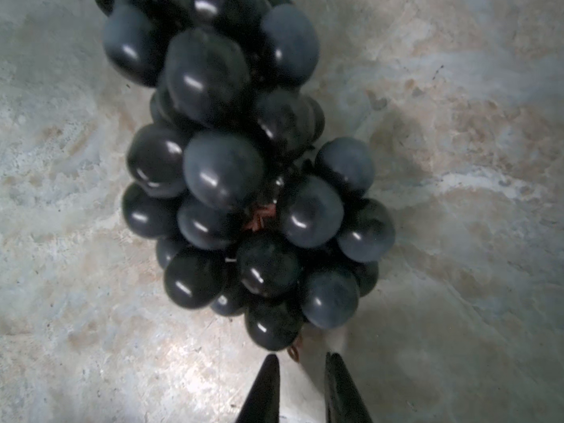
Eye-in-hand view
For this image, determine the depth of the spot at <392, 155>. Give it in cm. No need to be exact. Approximately 10 centimeters.
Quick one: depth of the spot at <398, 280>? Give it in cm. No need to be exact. Approximately 10 centimeters.
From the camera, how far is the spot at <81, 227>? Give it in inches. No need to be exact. Approximately 5 inches.
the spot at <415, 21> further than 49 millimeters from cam Yes.
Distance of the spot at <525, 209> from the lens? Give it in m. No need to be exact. Approximately 0.09 meters.
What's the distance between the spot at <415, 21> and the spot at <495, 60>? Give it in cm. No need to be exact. Approximately 3 centimeters.
